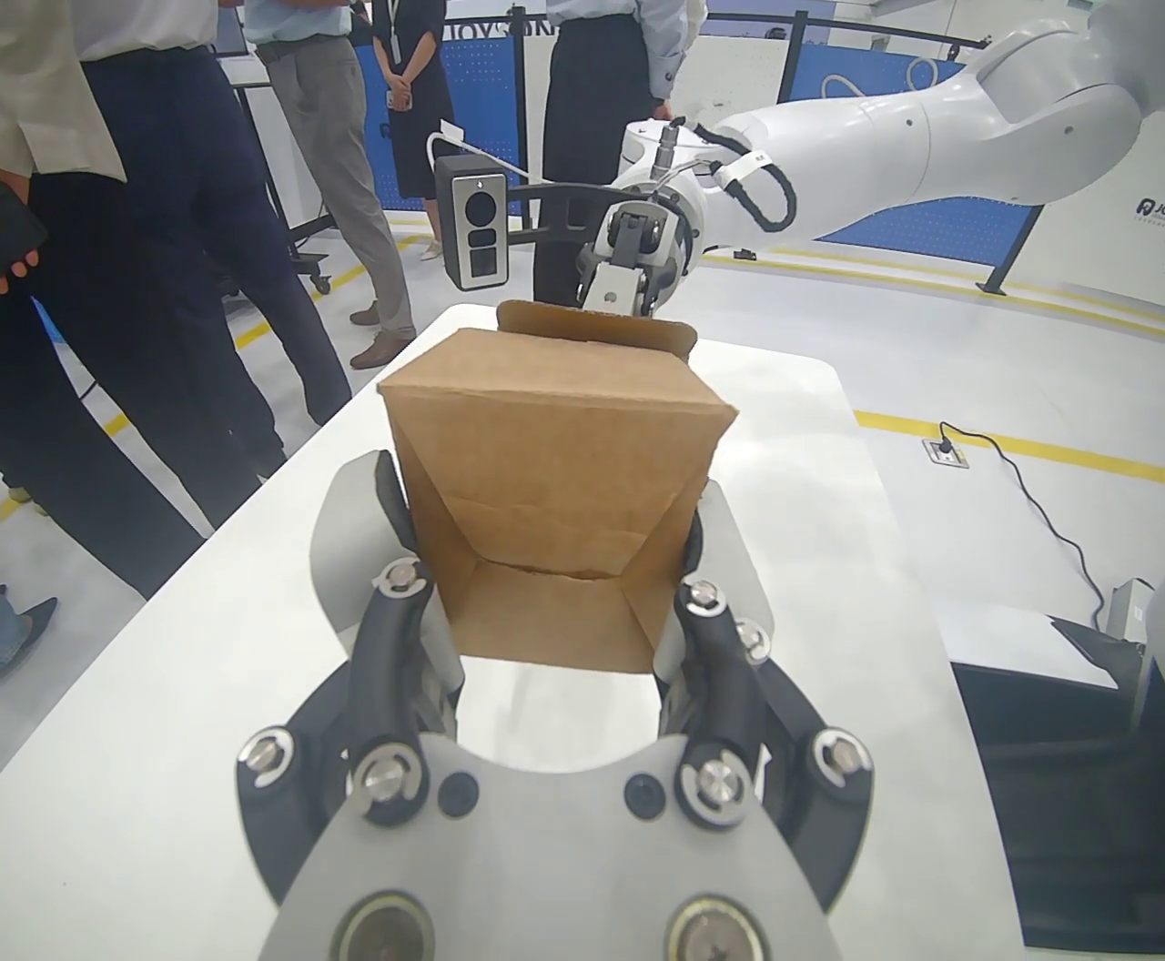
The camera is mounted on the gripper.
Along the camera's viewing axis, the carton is 90mm out.
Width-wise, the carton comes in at 66mm.
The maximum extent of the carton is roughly 104mm.
